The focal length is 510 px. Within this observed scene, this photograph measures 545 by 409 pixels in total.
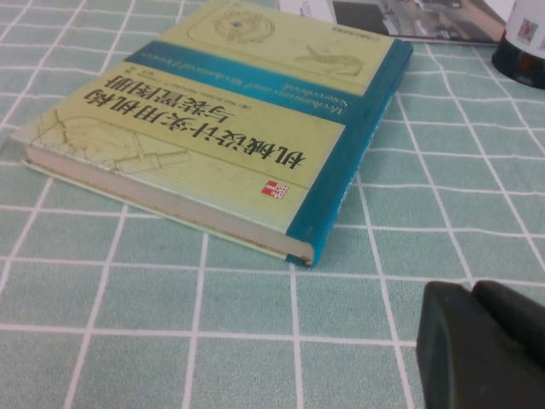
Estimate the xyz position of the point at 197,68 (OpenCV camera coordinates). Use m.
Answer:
(-0.052, -0.108, 0.392)

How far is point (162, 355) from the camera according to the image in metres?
0.238

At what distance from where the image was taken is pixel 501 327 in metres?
0.090

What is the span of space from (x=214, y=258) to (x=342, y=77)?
198 millimetres

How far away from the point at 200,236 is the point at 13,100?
0.203 meters

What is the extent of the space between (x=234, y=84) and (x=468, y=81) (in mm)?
229

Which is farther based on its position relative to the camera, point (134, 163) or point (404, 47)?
point (404, 47)

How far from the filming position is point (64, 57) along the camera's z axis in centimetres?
44.6

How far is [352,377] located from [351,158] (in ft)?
0.460

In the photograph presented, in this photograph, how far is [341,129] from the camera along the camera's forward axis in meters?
0.347

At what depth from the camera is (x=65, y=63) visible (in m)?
0.438

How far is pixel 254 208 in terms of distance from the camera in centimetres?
28.2

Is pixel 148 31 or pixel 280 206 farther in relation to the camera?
pixel 148 31

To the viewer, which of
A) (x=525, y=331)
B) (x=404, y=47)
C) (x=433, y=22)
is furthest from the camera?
(x=433, y=22)

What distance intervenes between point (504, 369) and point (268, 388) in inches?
6.61

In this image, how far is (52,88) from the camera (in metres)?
0.407

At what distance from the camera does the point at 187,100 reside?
14.03 inches

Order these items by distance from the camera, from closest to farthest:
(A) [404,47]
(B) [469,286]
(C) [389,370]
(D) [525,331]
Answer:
(D) [525,331] < (C) [389,370] < (B) [469,286] < (A) [404,47]

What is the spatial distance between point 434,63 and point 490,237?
0.239m

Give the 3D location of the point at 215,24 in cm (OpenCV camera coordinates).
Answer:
(-4.5, -16.4, 45.5)

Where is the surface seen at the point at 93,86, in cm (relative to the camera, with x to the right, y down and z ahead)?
(-12.0, -8.7, 36.0)

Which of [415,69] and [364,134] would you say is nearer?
[364,134]

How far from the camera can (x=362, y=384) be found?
0.771ft
